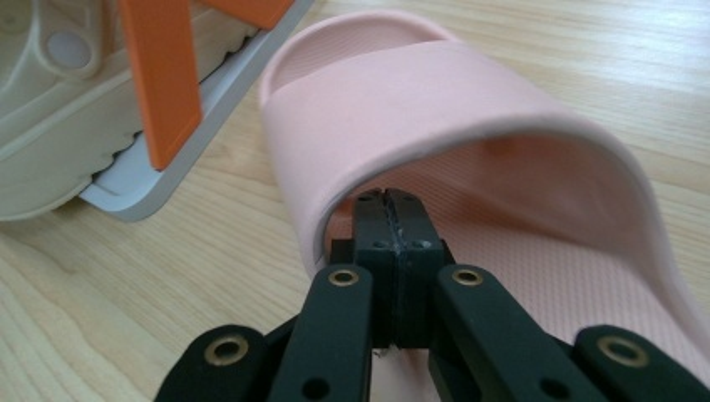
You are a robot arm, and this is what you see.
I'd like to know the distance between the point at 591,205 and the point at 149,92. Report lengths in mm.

roughly 189 mm

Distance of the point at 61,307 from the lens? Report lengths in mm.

roughly 183 mm

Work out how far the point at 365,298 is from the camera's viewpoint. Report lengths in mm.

roughly 66 mm

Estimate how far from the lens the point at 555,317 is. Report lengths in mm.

roughly 112 mm

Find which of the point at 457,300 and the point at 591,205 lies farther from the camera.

the point at 591,205

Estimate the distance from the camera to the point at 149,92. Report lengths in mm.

roughly 170 mm

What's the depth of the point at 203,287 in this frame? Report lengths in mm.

roughly 168 mm

